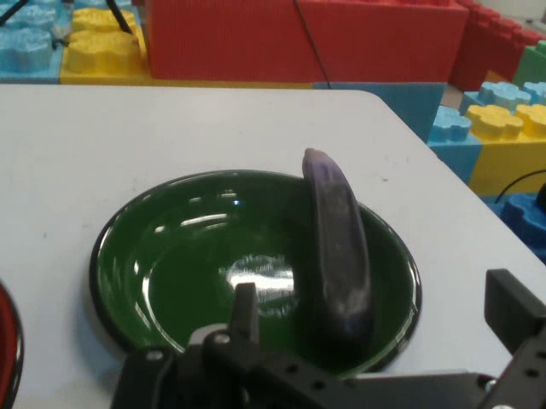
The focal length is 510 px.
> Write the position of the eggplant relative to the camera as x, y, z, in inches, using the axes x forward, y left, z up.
13.9, -1.7, -1.2
